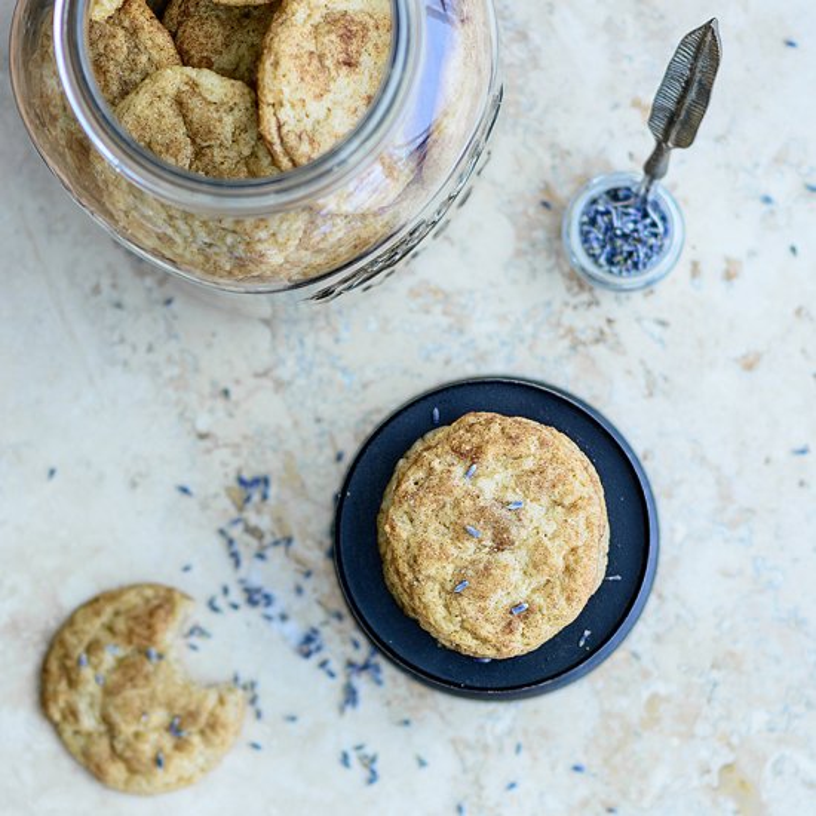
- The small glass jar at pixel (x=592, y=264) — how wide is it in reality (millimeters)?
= 40
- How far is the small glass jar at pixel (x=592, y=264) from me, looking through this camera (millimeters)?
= 587
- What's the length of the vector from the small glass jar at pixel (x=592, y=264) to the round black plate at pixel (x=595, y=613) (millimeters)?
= 120
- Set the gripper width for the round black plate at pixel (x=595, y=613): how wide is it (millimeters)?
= 103
